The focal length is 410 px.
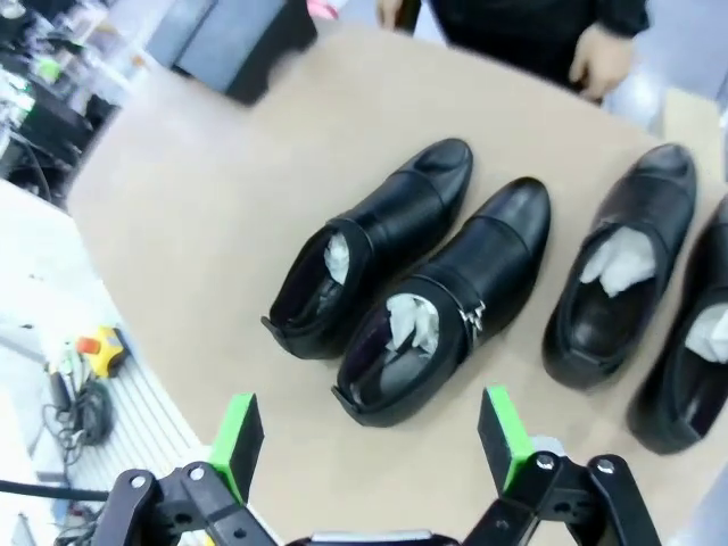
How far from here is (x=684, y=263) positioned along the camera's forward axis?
1.022 feet

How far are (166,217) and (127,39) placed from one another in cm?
361.2

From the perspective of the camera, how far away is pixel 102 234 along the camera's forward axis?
67.0 centimetres

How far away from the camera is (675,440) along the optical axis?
0.690ft

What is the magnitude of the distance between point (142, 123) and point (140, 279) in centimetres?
37.4

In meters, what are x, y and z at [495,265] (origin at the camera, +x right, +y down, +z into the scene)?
(0.109, -0.014, 0.330)

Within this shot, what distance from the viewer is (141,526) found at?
0.072 metres

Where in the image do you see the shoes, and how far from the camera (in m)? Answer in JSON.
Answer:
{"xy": [449, 300], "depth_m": 0.301}

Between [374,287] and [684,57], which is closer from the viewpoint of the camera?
[374,287]

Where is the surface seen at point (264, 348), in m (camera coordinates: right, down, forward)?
(-0.114, 0.076, 0.459)

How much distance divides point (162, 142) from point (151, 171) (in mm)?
62

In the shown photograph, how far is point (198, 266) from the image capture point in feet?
1.763

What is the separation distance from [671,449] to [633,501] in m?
0.227

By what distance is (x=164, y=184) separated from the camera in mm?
628

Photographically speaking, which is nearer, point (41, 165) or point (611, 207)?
point (611, 207)

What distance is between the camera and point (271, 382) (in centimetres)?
44.3

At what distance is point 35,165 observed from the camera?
2.351 metres

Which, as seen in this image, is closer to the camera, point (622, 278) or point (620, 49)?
point (622, 278)
